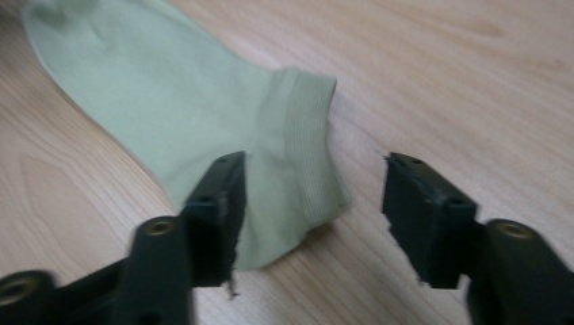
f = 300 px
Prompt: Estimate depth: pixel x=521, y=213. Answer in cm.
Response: Pixel x=521, y=213 sits about 13.2 cm away.

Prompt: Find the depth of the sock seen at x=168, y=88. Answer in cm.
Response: It's about 15.7 cm away.

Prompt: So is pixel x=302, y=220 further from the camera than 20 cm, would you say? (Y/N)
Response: N

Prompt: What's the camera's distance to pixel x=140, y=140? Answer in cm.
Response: That's 15.2 cm.

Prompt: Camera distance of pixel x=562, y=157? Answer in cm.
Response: That's 14.0 cm.

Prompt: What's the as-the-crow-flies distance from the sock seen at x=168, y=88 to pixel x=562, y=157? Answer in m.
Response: Estimated: 0.199 m.

